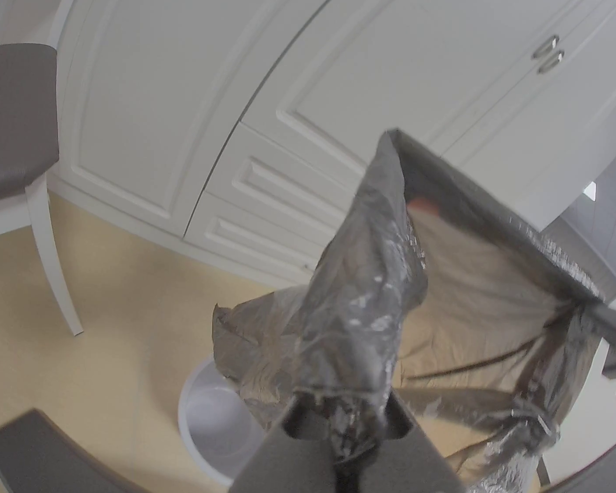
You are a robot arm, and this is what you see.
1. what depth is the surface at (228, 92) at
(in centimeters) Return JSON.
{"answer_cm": 35.4}
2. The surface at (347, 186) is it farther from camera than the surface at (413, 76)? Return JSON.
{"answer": true}
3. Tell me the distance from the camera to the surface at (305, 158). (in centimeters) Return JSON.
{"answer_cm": 45.7}
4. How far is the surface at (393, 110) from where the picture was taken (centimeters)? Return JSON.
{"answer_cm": 38.1}
